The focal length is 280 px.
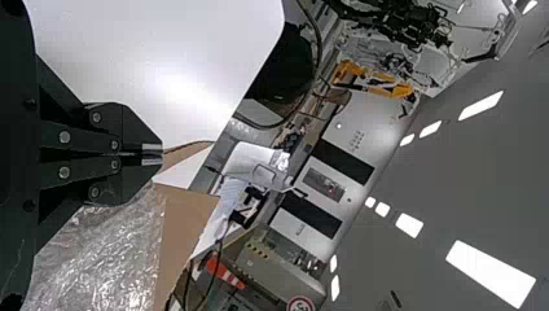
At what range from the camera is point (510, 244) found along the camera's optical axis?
252.2 centimetres

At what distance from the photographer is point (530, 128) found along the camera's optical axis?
3210 millimetres

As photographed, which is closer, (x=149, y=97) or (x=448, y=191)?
(x=149, y=97)

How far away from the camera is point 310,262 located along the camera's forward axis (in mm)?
9436

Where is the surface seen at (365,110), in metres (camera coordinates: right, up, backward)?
(3.127, 1.504, -9.627)

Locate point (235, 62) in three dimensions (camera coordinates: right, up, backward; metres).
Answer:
(-0.069, 0.160, -0.488)

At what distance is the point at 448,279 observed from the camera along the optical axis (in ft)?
10.041

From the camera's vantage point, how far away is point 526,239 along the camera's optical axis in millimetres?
2390

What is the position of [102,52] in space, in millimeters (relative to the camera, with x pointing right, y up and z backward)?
(-169, 100, -273)

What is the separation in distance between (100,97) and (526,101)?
188.33 inches

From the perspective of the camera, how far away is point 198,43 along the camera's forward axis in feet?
1.266

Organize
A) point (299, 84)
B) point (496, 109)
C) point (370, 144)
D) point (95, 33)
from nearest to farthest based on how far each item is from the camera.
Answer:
point (95, 33) → point (299, 84) → point (496, 109) → point (370, 144)

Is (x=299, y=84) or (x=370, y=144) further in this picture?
(x=370, y=144)

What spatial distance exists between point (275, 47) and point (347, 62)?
5.437 metres

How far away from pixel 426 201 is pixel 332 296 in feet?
12.100

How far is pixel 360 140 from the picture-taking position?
9584 millimetres

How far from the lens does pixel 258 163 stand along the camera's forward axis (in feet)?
4.788

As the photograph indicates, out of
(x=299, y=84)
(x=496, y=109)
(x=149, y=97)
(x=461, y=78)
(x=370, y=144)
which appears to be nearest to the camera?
(x=149, y=97)

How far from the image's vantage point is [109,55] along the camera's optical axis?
0.920 ft

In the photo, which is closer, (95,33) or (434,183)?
(95,33)

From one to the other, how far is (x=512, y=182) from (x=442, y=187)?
5.153 ft

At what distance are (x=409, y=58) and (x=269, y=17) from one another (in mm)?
3727

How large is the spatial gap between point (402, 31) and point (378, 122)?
724.1 cm
